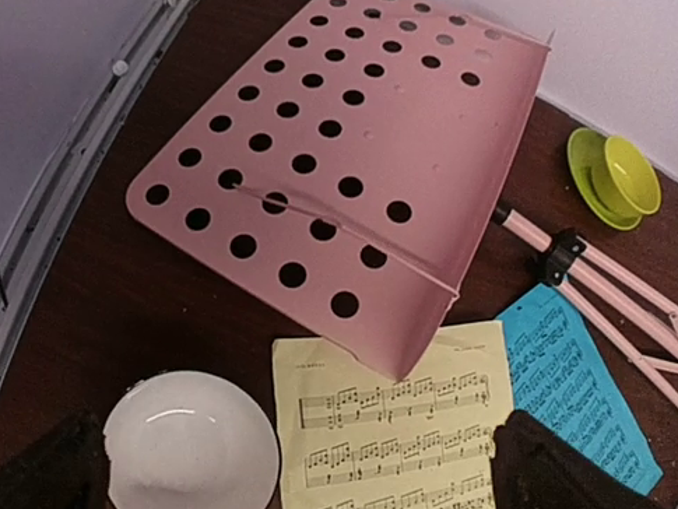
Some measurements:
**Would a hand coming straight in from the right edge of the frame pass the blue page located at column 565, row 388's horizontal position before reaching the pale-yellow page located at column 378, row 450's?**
yes

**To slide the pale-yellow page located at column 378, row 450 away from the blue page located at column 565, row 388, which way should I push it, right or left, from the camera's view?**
left

